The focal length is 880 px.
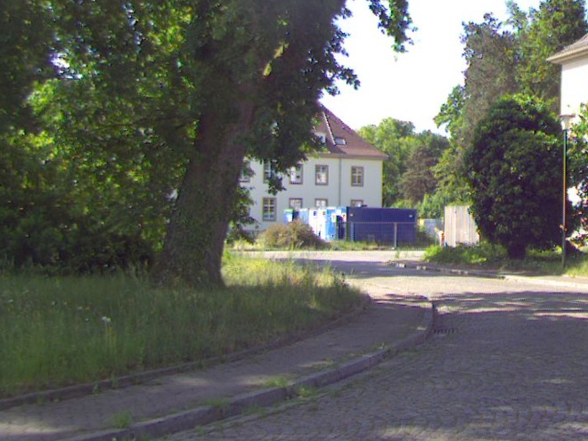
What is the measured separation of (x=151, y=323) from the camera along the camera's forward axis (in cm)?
1045

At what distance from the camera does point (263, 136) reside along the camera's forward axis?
1117 centimetres

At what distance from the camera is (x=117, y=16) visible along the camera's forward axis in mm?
19599

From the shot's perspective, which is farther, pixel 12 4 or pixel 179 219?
pixel 179 219

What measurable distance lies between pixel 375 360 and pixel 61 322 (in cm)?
352

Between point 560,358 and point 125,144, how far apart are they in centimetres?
1232

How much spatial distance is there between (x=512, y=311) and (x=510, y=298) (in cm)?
240

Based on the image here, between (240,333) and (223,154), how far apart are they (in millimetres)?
6691

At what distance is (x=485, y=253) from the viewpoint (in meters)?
35.3

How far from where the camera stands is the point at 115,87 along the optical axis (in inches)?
669

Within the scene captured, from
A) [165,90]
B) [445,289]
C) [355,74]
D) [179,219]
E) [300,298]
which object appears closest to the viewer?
[355,74]

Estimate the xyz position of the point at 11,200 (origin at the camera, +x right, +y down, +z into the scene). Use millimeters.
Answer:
(-7201, -497, 24924)

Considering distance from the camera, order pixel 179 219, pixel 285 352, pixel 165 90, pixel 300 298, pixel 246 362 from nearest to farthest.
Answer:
pixel 246 362, pixel 285 352, pixel 300 298, pixel 165 90, pixel 179 219

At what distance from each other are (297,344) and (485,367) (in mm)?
2601

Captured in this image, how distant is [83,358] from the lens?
29.6 feet

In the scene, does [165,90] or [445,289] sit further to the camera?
[445,289]

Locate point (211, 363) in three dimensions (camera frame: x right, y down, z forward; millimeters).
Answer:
(-842, 1471, 9807)

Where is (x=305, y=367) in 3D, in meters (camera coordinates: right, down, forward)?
(0.14, 1.50, 9.51)

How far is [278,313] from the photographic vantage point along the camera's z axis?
13.3 metres

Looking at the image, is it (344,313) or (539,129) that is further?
(539,129)

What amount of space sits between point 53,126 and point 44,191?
5.08 m

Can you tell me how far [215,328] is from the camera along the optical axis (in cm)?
1147

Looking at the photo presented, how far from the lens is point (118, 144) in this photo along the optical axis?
782 inches
